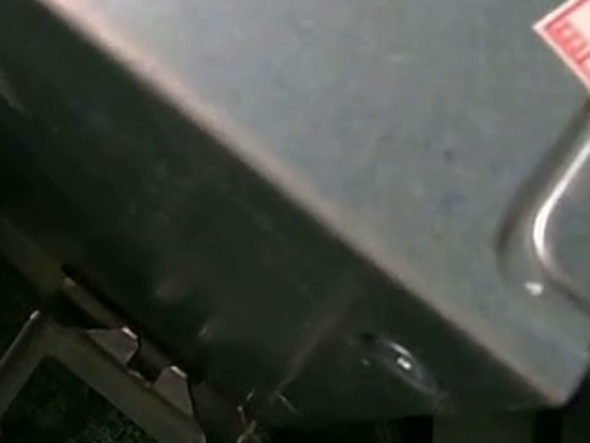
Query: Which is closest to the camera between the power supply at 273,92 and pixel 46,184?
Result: power supply at 273,92
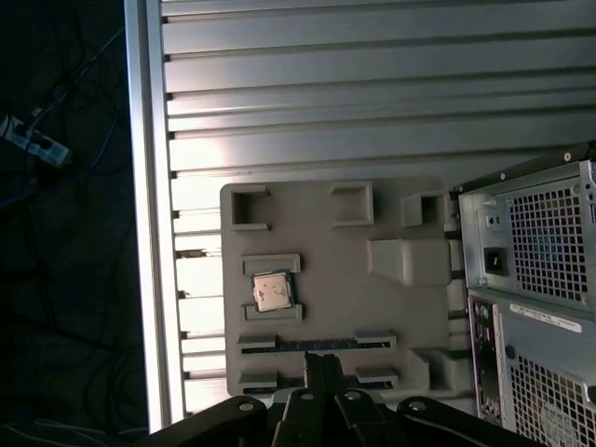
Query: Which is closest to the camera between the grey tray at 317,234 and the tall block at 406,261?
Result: tall block
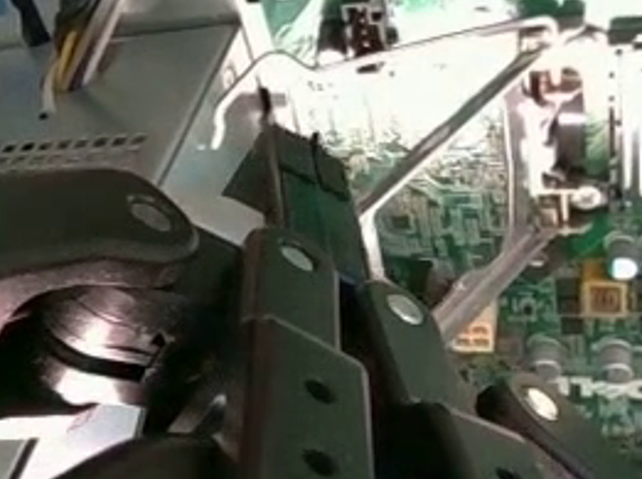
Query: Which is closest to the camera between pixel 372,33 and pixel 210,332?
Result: pixel 210,332
